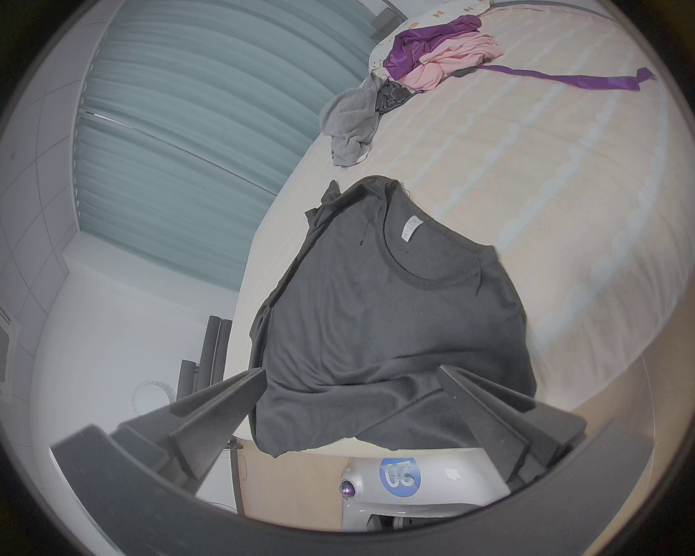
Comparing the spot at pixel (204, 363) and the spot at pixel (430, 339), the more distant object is the spot at pixel (204, 363).
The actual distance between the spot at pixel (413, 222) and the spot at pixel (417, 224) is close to 0.007 m.
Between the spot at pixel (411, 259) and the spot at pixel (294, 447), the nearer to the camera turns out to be the spot at pixel (411, 259).
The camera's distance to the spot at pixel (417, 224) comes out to 0.203 m.
